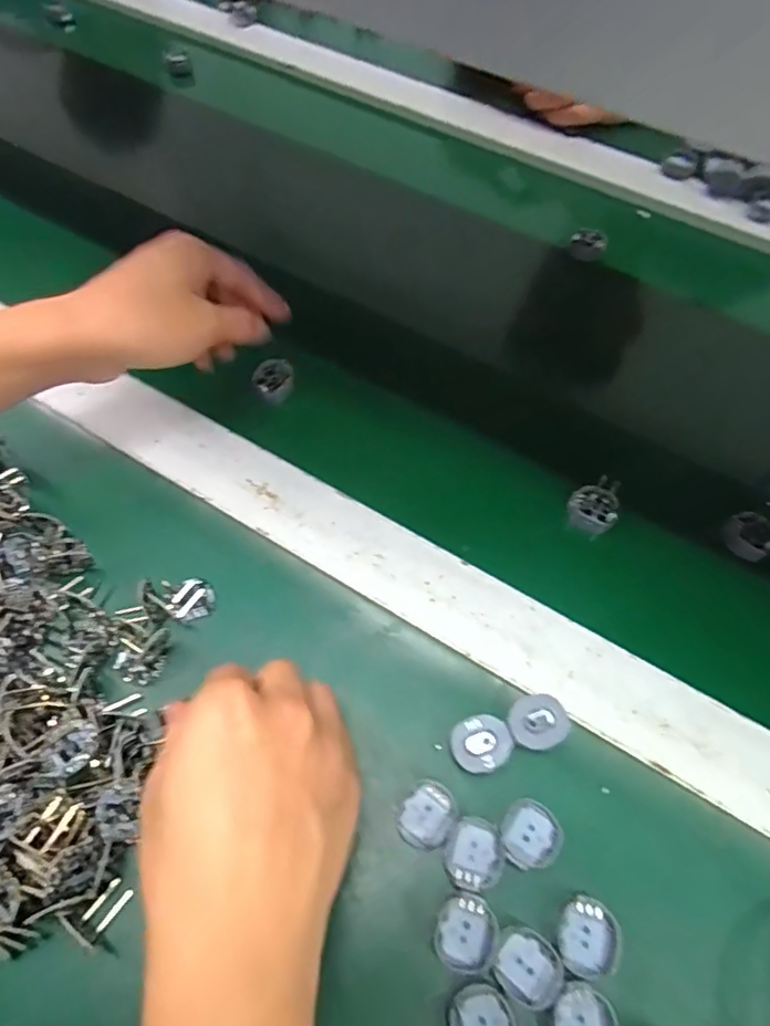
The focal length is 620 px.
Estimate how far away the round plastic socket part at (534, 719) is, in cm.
31.0
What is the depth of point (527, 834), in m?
0.284
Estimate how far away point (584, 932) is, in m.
0.264
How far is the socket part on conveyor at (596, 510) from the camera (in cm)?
38.8
